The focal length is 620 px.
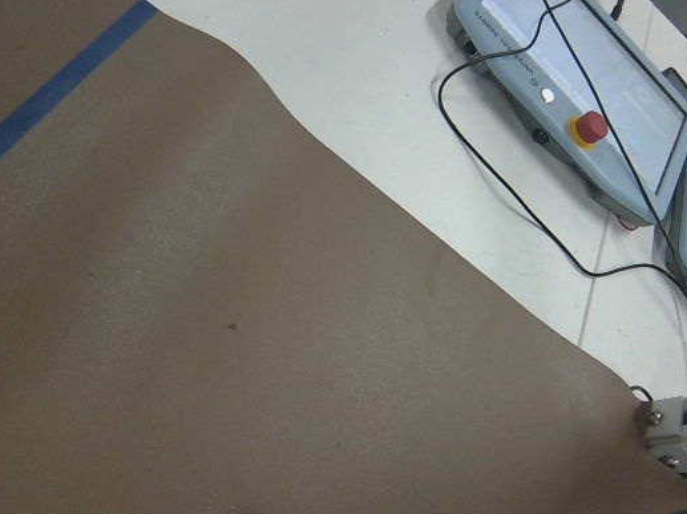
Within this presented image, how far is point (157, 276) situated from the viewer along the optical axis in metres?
0.259

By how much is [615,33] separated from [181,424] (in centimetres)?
66.8

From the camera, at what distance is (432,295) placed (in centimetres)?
33.5

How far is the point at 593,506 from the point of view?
1.117 ft

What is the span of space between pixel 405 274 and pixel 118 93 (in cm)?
16.7

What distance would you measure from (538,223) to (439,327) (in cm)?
28.7

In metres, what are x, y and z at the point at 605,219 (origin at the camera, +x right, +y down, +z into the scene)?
(0.263, -0.037, 0.631)

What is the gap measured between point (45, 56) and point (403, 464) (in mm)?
244

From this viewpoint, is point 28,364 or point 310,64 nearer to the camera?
point 28,364

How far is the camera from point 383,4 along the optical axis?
57.1 cm

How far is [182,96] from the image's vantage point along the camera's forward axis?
297 mm

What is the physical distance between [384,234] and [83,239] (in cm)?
15.3

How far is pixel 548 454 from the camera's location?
0.337 m

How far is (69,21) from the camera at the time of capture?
28.0 cm

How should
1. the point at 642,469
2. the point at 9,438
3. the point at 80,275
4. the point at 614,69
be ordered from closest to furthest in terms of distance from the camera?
the point at 9,438 → the point at 80,275 → the point at 642,469 → the point at 614,69

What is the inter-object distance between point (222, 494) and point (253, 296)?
85 mm

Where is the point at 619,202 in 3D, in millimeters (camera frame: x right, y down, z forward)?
(267, -53, 608)

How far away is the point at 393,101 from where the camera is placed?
53.2cm

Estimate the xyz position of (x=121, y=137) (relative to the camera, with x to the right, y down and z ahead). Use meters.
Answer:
(-0.099, -0.053, 0.273)

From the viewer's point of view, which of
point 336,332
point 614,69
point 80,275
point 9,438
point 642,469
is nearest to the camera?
point 9,438

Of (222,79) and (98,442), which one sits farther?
(222,79)

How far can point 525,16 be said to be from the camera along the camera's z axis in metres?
0.622
